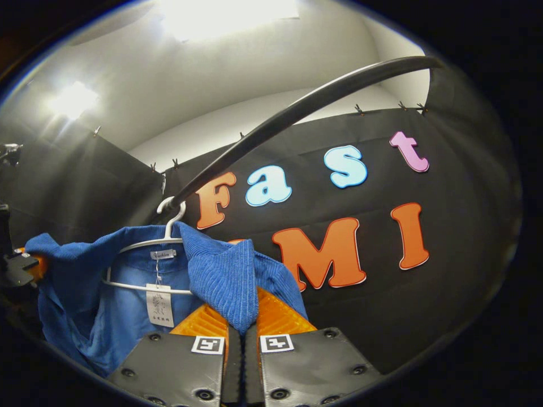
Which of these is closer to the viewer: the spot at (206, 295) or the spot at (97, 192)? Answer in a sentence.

The spot at (206, 295) is closest.

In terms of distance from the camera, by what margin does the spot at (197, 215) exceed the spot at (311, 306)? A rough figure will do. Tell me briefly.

By about 343 mm.

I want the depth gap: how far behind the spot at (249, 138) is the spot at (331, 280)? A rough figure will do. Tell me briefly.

Looks like 471 mm.

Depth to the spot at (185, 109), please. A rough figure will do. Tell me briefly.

Depth: 1892 mm.

